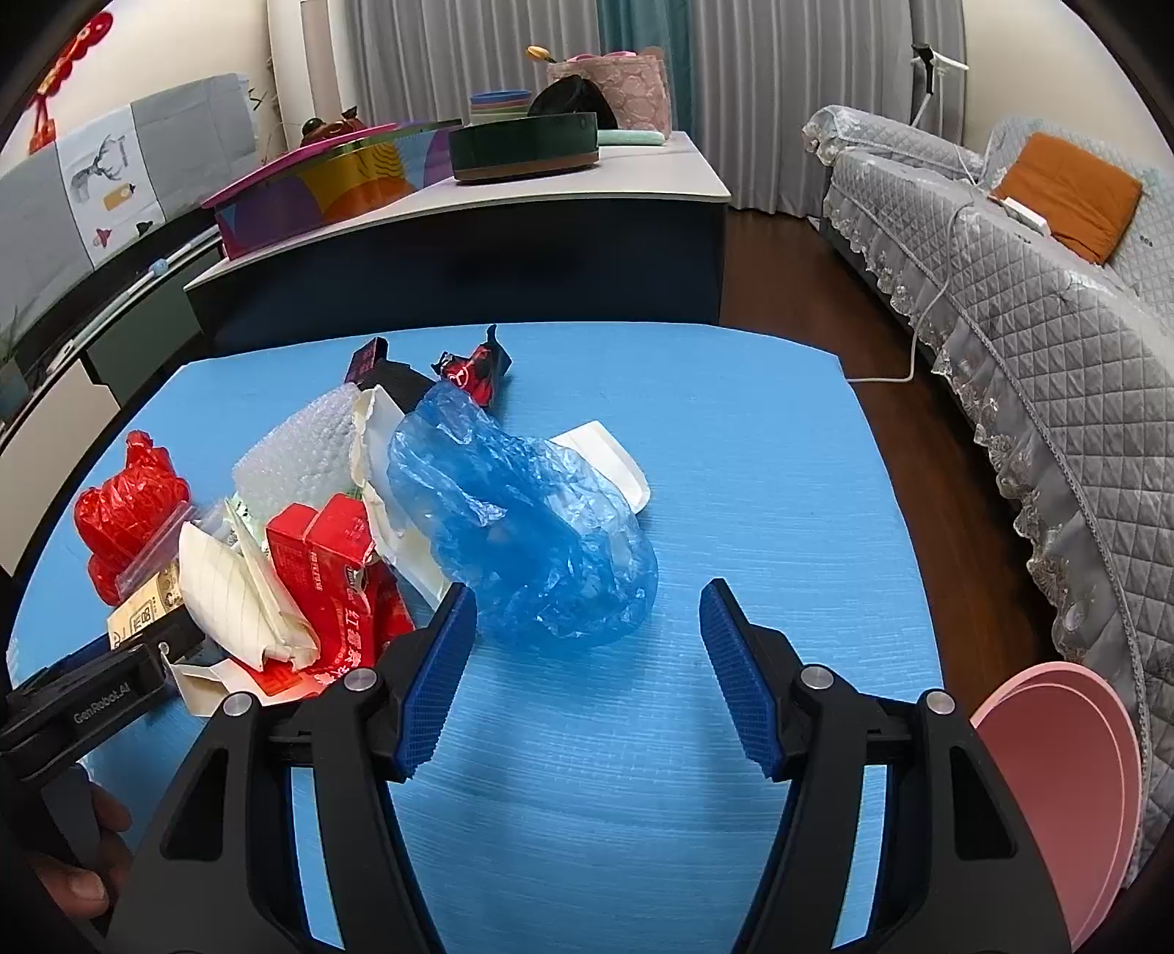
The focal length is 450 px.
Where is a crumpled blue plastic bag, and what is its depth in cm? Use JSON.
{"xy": [529, 528], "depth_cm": 12.9}
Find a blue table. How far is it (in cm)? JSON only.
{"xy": [771, 514], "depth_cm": 19.1}
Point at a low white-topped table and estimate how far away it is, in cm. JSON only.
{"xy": [516, 190], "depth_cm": 28.5}
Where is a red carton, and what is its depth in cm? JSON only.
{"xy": [331, 565], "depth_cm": 14.3}
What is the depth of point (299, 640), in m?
0.136
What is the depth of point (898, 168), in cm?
77.7
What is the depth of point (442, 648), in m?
0.091
